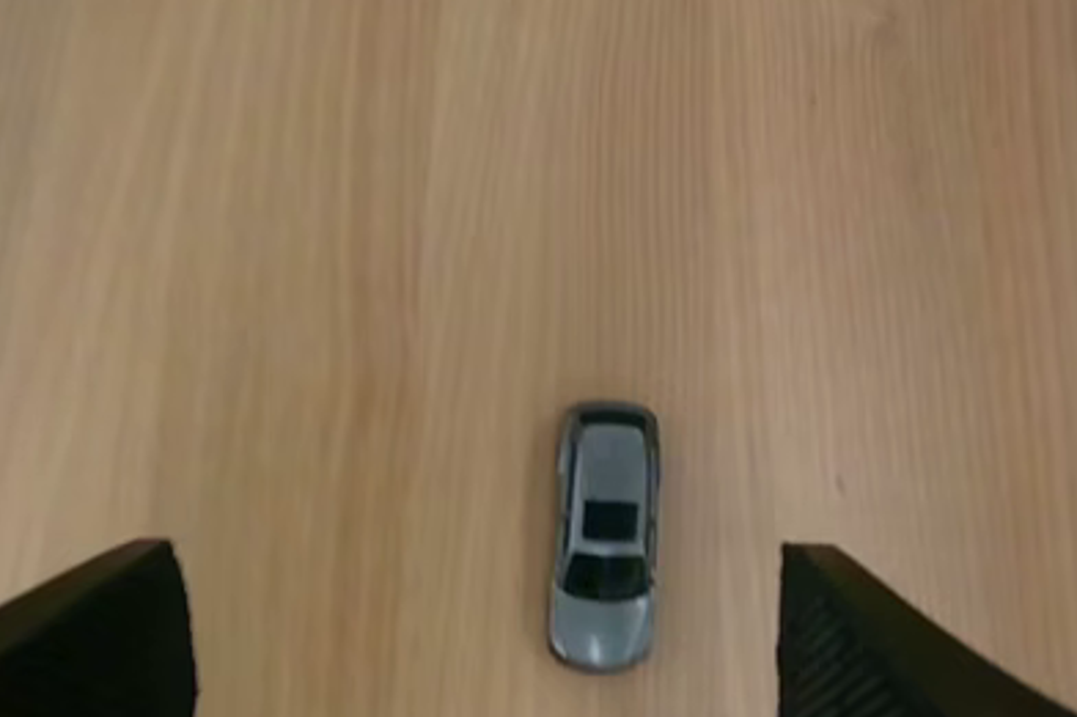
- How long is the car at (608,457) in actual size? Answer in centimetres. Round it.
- 7 centimetres
